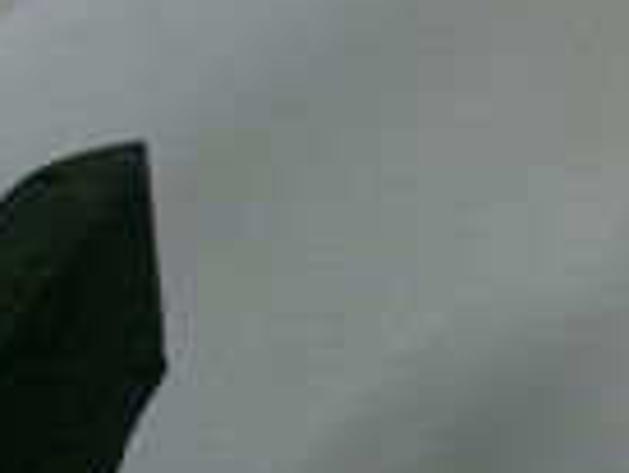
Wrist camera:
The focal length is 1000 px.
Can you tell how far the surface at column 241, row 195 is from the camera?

6.2 in

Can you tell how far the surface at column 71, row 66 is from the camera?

6.9 in

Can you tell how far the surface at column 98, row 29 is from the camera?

7.0 in

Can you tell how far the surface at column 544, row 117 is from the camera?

6.1 in

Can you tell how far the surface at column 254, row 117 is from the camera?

6.5 in

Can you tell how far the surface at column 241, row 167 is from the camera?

6.3 in

